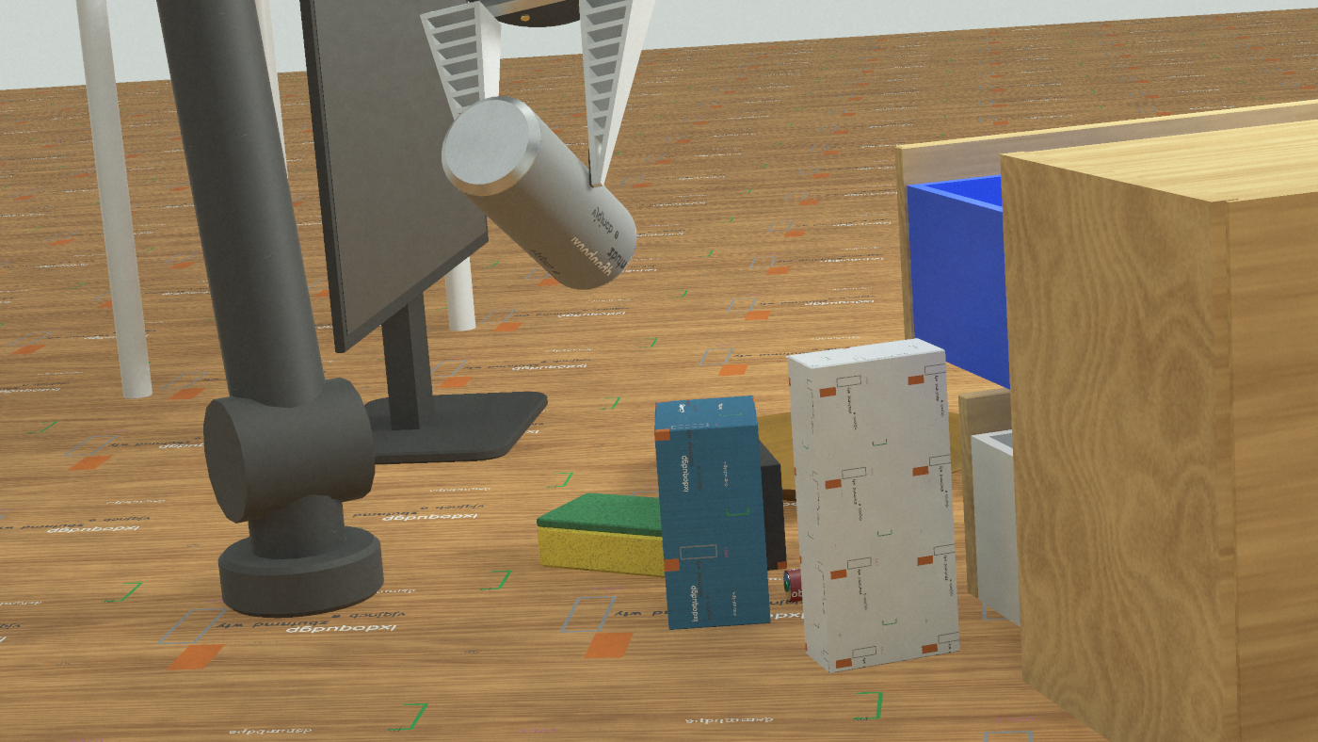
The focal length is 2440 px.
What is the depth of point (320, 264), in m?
3.116
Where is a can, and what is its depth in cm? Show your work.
Location: (538, 192)
Edge pixels: (503, 230), (576, 156)
Size in pixels = √((576 − 503)² + (230 − 156)²) = 104 px
Actual size ≈ 5.2 cm
Depth = focal length × actual size / size in pixels = 2440 × 5.2 / 104 = 122.0 cm
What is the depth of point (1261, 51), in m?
4.971
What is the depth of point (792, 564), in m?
1.665
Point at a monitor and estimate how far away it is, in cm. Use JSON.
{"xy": [396, 221], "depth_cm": 202.0}
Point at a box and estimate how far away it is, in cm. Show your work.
Location: (712, 512)
Edge pixels: (704, 398), (719, 626)
Size in pixels = √((719 − 704)² + (626 − 398)²) = 228 px
Actual size ≈ 14.7 cm
Depth = focal length × actual size / size in pixels = 2440 × 14.7 / 228 = 157.3 cm
